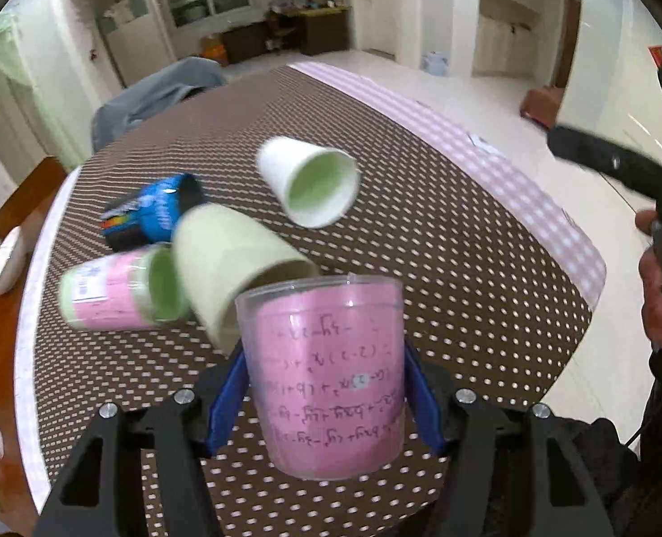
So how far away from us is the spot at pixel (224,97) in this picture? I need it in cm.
Looks like 46.8 cm.
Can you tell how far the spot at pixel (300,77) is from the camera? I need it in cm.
I'd say 47.8 cm.
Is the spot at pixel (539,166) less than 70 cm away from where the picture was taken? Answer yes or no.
No
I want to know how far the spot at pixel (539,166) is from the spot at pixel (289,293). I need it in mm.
roughly 2206 mm
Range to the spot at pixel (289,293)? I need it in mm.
I'd say 81 mm.
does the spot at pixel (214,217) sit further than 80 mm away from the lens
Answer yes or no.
Yes
